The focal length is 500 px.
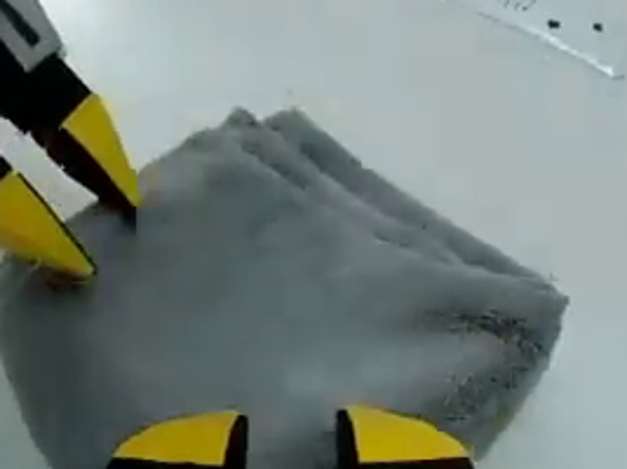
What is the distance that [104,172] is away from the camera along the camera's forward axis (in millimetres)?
172

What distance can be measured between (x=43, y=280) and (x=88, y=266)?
3.1 cm

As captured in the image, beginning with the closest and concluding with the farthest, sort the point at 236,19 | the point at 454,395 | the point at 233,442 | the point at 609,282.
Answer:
the point at 233,442 < the point at 454,395 < the point at 609,282 < the point at 236,19

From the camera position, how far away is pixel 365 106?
0.26 meters

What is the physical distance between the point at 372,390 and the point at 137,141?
0.21 m

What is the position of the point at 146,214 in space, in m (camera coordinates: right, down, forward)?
(-0.067, -0.007, 0.191)

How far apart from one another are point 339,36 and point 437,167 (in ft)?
0.41

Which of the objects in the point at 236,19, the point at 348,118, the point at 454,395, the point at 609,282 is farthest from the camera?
the point at 236,19

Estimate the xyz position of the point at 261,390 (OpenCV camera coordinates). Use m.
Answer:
(-0.015, 0.048, 0.146)

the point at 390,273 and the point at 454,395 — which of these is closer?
the point at 454,395

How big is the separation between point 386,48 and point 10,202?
233 mm

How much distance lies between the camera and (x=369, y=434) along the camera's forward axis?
0.10m

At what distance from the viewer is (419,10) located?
0.30 metres

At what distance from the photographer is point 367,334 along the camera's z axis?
0.509 ft

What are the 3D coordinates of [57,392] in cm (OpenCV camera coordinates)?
(-9.2, 6.0, 15.8)

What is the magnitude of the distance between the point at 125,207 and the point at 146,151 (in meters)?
0.10

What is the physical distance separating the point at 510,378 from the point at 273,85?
21.6cm

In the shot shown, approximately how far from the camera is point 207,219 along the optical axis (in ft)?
0.62

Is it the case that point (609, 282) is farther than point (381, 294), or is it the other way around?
point (609, 282)

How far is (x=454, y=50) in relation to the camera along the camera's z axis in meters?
0.28

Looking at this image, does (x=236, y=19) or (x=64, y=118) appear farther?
(x=236, y=19)

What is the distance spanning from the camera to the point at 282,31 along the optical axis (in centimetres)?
31.3

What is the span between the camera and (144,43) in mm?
335
